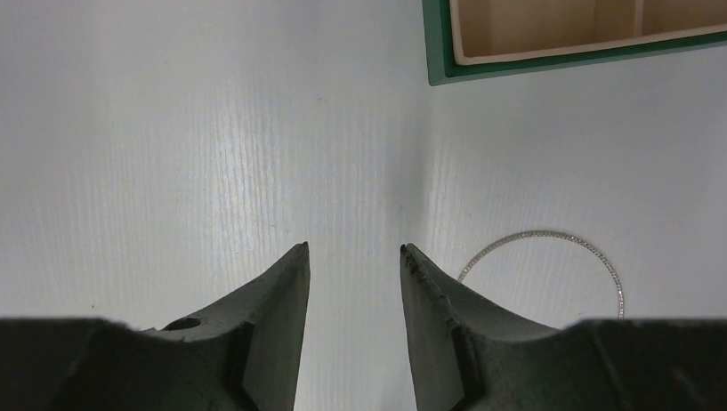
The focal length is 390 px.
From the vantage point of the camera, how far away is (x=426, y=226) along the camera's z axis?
22.5 cm

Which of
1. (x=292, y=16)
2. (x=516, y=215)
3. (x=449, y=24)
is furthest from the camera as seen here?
(x=516, y=215)

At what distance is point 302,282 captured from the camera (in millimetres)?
122

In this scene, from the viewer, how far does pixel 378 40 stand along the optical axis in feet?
0.66

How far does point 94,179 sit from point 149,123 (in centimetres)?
5.1

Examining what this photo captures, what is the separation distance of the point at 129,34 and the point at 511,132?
0.702 feet

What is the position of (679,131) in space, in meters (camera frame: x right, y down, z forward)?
(0.168, -0.040, 0.205)

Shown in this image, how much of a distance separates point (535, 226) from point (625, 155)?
0.197ft

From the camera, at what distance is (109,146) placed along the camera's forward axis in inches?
8.73

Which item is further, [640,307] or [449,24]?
[640,307]

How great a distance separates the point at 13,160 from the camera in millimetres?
227

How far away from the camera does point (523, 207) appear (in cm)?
21.9

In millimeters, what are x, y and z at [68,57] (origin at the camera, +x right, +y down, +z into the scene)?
(-164, -83, 210)

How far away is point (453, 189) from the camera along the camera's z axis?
21.9cm

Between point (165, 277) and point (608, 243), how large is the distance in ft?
0.88

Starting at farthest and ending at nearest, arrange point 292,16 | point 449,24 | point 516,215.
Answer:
point 516,215
point 292,16
point 449,24

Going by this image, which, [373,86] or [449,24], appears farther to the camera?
[373,86]

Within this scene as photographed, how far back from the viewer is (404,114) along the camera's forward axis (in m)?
0.21

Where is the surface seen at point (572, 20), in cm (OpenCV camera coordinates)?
(10.4, -9.2, 19.2)

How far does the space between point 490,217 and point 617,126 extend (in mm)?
81

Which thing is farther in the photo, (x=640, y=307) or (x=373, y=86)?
(x=640, y=307)

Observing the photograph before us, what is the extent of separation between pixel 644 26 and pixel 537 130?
68mm

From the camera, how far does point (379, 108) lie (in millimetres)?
210
